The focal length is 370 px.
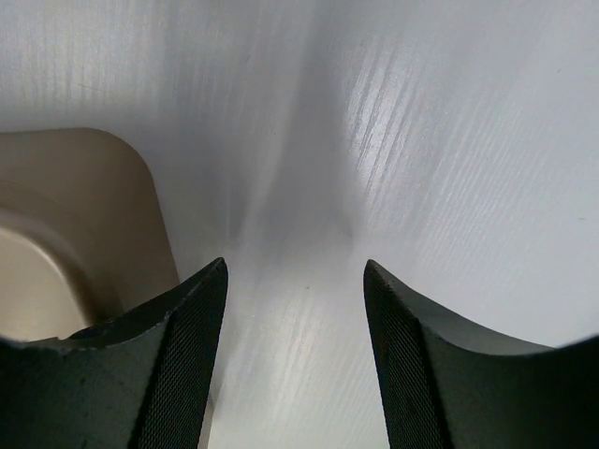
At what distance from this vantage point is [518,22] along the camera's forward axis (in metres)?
0.124

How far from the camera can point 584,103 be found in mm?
138

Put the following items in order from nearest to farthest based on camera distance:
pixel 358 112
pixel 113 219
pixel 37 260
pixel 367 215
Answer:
pixel 37 260 < pixel 113 219 < pixel 358 112 < pixel 367 215

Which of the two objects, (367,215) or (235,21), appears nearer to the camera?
(235,21)

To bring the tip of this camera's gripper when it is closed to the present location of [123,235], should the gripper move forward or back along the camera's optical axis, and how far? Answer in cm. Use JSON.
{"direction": "back", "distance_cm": 3.0}

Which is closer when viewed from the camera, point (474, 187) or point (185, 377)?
point (185, 377)

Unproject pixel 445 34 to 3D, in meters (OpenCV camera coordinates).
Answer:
(0.049, -0.065, 0.124)

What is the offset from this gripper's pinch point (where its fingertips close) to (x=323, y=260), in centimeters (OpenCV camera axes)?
(1.3, -0.2, 1.6)

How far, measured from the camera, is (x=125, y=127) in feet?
0.438

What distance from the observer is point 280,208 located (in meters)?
0.152

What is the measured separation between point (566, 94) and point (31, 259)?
7.23 inches

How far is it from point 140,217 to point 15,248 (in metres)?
0.045

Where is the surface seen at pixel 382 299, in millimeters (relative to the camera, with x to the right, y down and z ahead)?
(25, 23, 112)

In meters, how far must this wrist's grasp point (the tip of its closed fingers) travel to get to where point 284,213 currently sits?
0.023

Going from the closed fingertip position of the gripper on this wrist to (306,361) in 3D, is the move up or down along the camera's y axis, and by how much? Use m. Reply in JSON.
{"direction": "down", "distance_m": 0.056}

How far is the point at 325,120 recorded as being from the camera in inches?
5.36

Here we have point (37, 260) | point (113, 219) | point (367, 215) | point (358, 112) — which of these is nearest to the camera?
point (37, 260)

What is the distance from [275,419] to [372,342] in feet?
0.411

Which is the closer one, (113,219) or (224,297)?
(113,219)

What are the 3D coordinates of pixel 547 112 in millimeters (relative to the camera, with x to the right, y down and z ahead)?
(95, -43, 139)

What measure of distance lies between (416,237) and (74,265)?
5.12 inches

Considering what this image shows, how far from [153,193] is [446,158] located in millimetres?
117

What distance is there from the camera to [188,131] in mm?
136

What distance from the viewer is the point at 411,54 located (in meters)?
0.127

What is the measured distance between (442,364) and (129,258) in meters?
0.102

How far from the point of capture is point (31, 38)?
0.389 feet

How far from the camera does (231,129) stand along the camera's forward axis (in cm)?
13.6
